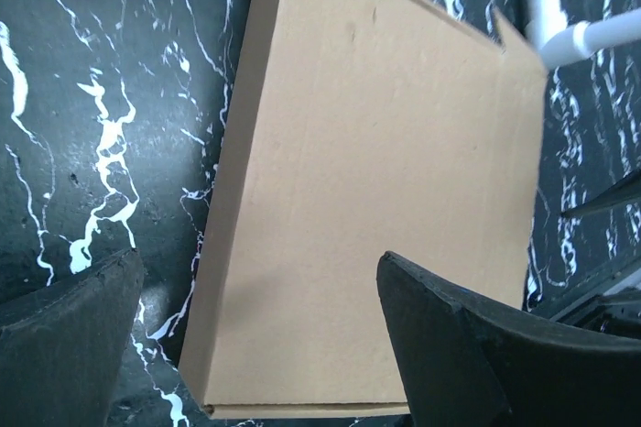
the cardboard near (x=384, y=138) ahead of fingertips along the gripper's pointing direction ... 0.103 metres
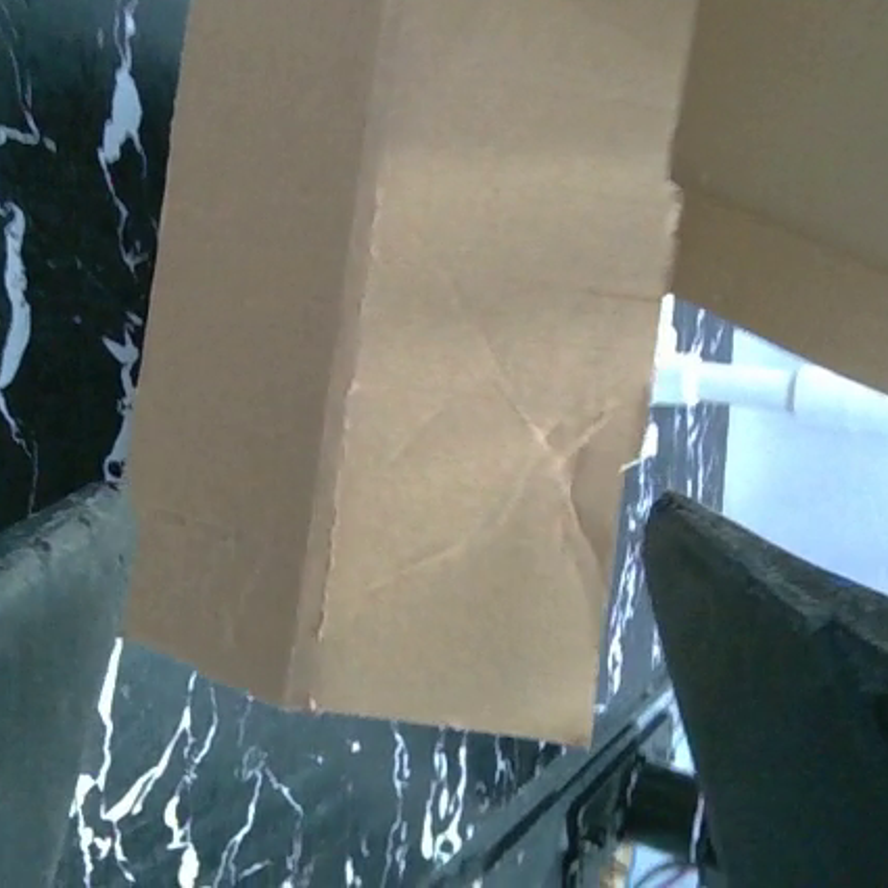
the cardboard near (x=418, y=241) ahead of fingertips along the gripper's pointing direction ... 0.052 metres
